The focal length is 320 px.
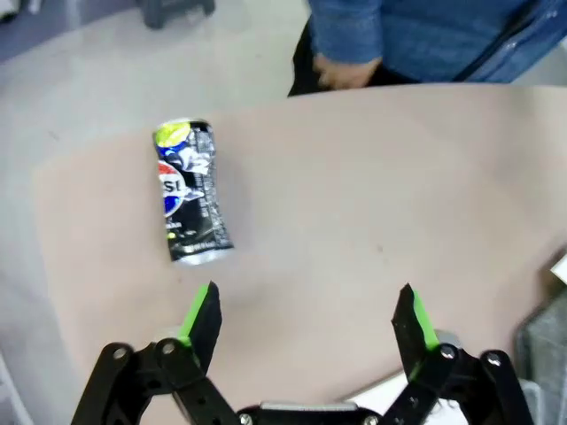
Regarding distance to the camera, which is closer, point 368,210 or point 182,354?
point 182,354

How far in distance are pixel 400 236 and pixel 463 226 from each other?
0.080 m

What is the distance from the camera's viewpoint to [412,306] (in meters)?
0.121

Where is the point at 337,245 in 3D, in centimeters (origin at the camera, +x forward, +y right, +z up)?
(26.8, 4.0, -1.4)

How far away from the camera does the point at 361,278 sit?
0.267 m

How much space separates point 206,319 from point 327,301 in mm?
150

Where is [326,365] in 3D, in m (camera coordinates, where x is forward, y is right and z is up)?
(0.246, 0.030, -0.112)

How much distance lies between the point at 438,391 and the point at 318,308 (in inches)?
7.19

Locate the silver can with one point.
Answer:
[192,192]

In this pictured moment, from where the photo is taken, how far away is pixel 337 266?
0.871ft

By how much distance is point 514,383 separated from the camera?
7.4 centimetres

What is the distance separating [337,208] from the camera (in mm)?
273

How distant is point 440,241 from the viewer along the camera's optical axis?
28.5 cm

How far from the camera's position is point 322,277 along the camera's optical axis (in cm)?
26.2

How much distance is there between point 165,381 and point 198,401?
0.020 m

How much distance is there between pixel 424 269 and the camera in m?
0.276

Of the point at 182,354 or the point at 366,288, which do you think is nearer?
the point at 182,354

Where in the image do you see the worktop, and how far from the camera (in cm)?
(372,203), 27.8 cm

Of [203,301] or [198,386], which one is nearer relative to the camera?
[198,386]
